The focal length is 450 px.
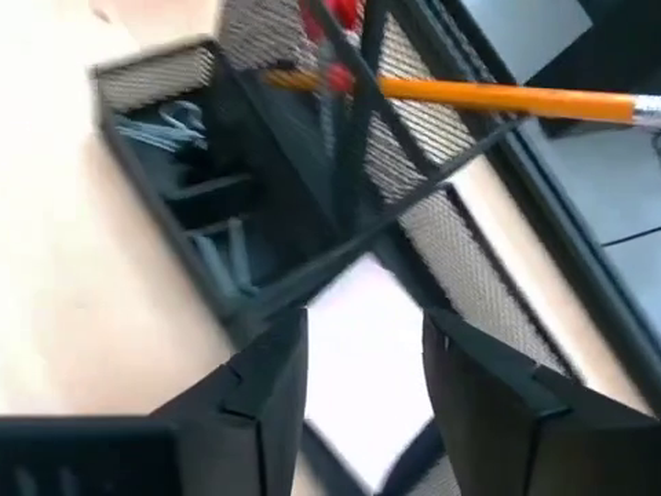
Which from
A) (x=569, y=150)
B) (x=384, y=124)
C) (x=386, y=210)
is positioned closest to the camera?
(x=384, y=124)

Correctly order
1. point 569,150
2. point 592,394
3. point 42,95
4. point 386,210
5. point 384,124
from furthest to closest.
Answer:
point 569,150, point 42,95, point 386,210, point 384,124, point 592,394

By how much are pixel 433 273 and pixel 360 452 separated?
91 mm

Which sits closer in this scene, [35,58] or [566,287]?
[35,58]

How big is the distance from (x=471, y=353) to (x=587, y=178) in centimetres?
184.0

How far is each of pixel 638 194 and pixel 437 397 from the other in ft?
6.64

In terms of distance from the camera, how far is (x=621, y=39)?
135.7cm

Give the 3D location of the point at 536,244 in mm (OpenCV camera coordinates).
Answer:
(123, -2, 269)

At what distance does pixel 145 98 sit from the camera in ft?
0.61

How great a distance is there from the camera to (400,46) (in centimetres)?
26.3

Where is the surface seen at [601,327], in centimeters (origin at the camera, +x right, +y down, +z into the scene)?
(16.2, 4.7, 26.8)

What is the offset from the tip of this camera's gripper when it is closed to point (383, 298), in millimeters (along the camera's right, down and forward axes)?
(18, 5, 103)

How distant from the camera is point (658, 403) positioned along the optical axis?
0.858 feet

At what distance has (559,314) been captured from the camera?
10.29 inches

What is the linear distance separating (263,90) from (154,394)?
5.12 inches

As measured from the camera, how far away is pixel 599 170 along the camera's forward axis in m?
1.69

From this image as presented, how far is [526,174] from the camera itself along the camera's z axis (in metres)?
0.26

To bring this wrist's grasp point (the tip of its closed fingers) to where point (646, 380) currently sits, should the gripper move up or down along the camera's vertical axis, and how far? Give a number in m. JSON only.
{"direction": "down", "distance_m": 0.059}

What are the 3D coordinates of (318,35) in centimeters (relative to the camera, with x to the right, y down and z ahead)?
(-0.4, -7.1, 14.8)

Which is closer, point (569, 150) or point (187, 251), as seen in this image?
point (187, 251)

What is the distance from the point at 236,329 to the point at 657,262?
1935mm

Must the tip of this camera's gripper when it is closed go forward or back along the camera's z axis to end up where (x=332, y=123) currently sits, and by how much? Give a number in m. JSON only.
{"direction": "forward", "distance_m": 0.053}

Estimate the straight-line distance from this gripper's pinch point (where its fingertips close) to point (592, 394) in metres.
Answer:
0.06

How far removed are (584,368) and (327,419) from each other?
0.16 metres

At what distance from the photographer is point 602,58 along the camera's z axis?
1.42 metres

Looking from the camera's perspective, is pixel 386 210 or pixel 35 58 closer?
pixel 386 210

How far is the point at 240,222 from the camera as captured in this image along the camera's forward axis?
18.4 centimetres
